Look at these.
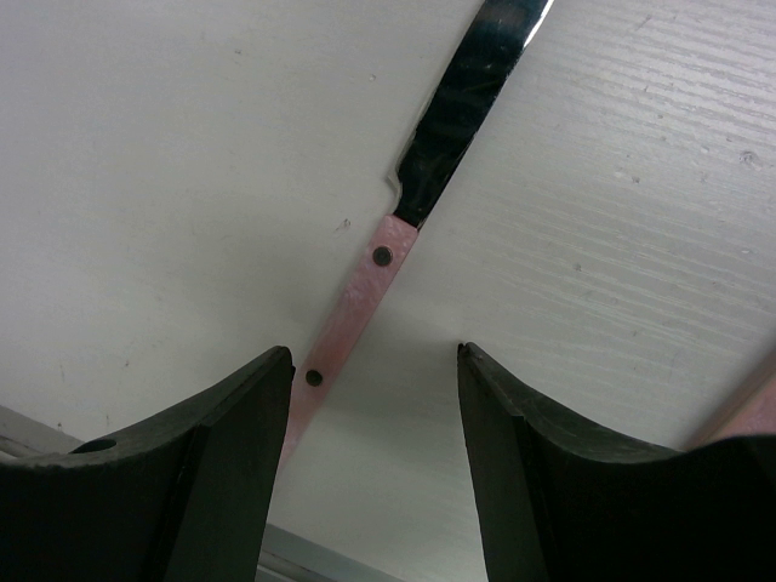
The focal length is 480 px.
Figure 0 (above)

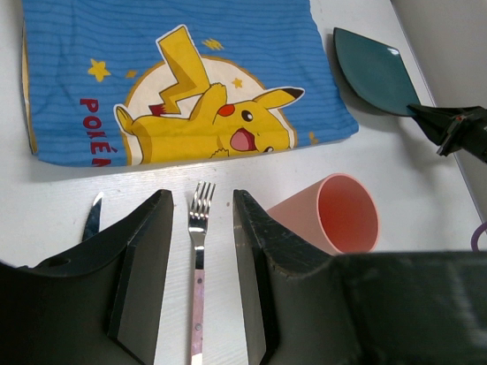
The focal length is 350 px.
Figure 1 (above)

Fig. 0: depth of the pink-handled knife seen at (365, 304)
15.5 centimeters
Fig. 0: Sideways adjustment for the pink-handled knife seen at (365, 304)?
Left: 0.3 centimeters
